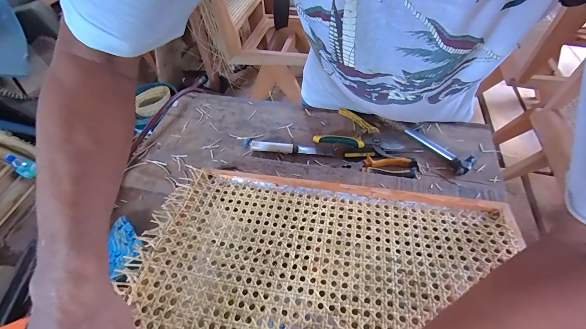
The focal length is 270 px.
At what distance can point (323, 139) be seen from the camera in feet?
1.994

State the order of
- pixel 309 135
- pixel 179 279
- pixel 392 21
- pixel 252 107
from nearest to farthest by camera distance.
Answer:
pixel 392 21 < pixel 179 279 < pixel 309 135 < pixel 252 107

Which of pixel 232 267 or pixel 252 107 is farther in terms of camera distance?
pixel 252 107

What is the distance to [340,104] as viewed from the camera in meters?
0.667

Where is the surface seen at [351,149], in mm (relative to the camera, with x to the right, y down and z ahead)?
(129, -33, 602)

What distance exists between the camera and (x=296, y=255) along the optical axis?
366 millimetres

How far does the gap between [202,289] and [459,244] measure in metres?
0.341

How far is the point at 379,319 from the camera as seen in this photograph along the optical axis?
0.311m

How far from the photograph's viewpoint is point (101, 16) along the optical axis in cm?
23.7

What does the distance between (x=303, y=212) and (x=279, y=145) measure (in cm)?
23.9

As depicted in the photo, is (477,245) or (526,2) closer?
(526,2)

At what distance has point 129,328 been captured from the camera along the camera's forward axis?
240 millimetres

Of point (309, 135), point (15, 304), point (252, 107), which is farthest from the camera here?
point (252, 107)

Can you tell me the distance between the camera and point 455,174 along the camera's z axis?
1.824ft

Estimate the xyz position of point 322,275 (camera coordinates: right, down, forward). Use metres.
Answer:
(0.037, 0.142, 0.346)

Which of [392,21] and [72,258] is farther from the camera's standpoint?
[392,21]

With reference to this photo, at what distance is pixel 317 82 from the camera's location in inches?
24.16

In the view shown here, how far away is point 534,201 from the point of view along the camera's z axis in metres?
1.214

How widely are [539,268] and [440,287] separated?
0.149 meters

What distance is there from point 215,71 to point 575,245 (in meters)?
1.954

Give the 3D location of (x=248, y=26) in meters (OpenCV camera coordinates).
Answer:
(-0.291, -0.906, 1.780)

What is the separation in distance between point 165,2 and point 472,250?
1.474 ft

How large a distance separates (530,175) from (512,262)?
53.42 inches
